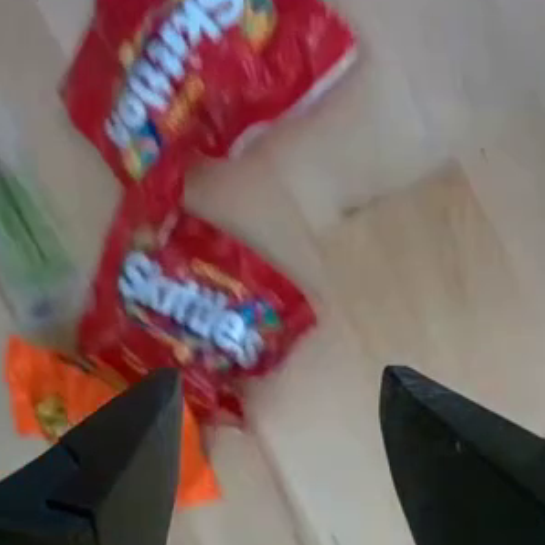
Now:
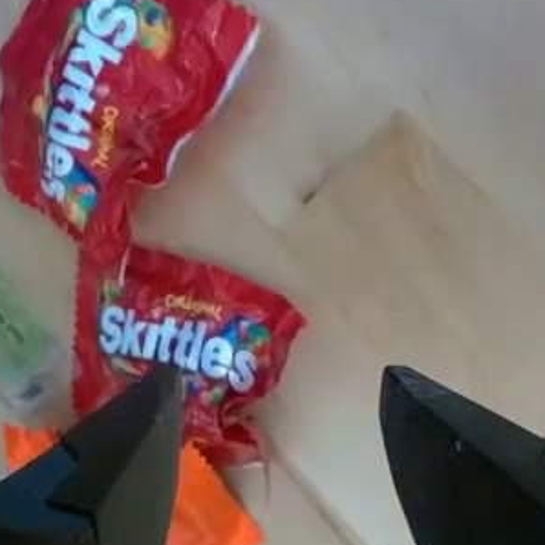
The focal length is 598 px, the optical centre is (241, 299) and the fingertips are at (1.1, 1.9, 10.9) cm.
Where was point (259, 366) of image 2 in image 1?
[264, 348]
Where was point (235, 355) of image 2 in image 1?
[245, 333]
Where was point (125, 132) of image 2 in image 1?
[203, 105]
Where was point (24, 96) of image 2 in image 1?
[113, 37]
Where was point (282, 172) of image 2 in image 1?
[334, 184]
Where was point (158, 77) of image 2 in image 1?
[249, 64]
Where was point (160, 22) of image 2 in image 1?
[264, 13]
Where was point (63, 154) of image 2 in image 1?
[137, 106]
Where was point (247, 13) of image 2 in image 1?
[349, 32]
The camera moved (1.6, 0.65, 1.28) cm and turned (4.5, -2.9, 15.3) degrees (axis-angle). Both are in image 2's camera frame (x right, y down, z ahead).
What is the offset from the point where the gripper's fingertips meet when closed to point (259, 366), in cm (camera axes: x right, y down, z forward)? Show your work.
Match in image 1: (264, 348)
Lens distortion: small
Corrected for the turn = (264, 348) rotated by (-4.5, 2.9, -15.3) degrees = (313, 383)
Shift in x = 313 - 259 = 54 px
Pixels from centre = 313 - 241 = 72 px
Depth = (focal length * move right - pixels from centre * move ahead) / shift = (598 * 1.6 - 72 * 1.28) / 54 = (956.8 - 92.16) / 54 = 864.64 / 54 = 16.0 cm
Right of the camera = (x - centre x) * depth / focal length = (259 - 241) * 16.0 / 598 = 0.5 cm
Down from the camera = (y - centre y) * depth / focal length = (366 - 299) * 16.0 / 598 = 1.8 cm
Offset = (right, down, depth) - fingertips = (0.5, 1.8, 16.0) - (1.1, 1.9, 10.9) = (-0.6, -0.1, 5.1) cm
Between the fingers? no
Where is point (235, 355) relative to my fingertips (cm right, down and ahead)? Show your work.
Match in image 1: (245, 333)
Lens distortion: small
Corrected for the turn = (245, 333) rotated by (-4.5, 2.9, -15.3) degrees = (290, 374)
Shift in x = 290 - 235 = 55 px
Pixels from centre = 290 - 241 = 49 px
Depth = (focal length * move right - pixels from centre * move ahead) / shift = (598 * 1.6 - 49 * 1.28) / 55 = (956.8 - 62.72) / 55 = 894.08 / 55 = 16.3 cm
Right of the camera = (x - centre x) * depth / focal length = (235 - 241) * 16.3 / 598 = -0.2 cm
Down from the camera = (y - centre y) * depth / focal length = (355 - 299) * 16.3 / 598 = 1.5 cm
Offset = (right, down, depth) - fingertips = (-0.2, 1.5, 16.3) - (1.1, 1.9, 10.9) = (-1.3, -0.4, 5.4) cm
Between the fingers? no
